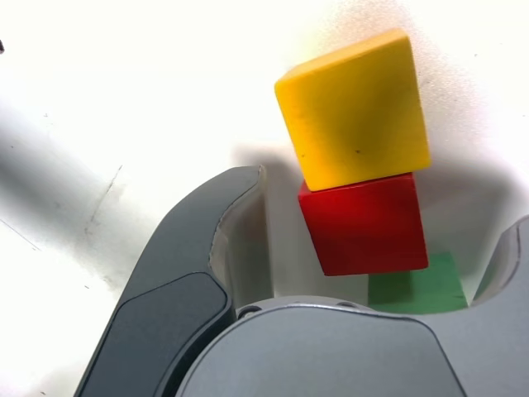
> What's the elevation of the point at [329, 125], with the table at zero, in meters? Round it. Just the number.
0.04
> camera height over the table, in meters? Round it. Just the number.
0.14
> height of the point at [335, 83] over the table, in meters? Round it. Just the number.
0.04
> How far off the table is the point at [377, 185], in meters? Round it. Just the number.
0.04
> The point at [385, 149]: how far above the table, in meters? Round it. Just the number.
0.04
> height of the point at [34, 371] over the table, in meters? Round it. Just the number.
0.00
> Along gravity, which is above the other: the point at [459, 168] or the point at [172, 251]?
point at [172, 251]
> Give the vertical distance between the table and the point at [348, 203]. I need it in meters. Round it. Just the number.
0.04
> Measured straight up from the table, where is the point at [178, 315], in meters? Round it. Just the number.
0.10
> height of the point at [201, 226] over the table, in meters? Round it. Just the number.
0.07
